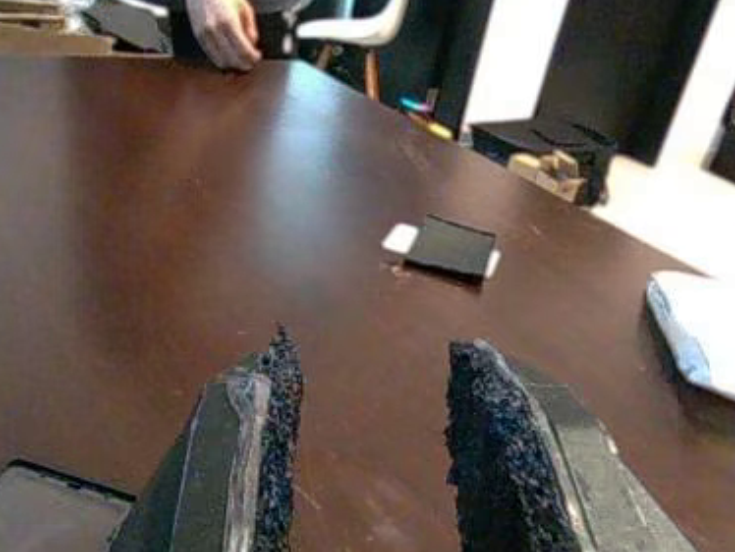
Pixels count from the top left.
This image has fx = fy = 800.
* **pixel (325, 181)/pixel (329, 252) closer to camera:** Pixel (329, 252).
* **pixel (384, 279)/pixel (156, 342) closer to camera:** Pixel (156, 342).
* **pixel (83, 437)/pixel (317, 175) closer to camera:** Pixel (83, 437).
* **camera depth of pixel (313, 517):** 32.7 cm.
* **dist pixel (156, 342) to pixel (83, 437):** 8.1 cm.
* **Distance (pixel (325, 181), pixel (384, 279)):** 18.4 cm.
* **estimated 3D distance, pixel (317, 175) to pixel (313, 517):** 42.4 cm.
